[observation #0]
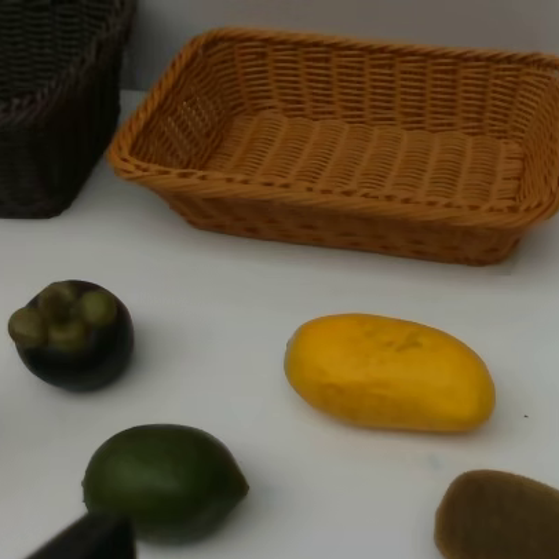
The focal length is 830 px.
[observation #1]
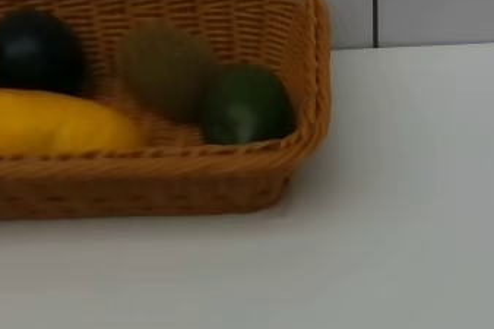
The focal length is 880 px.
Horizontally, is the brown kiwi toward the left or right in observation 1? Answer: left
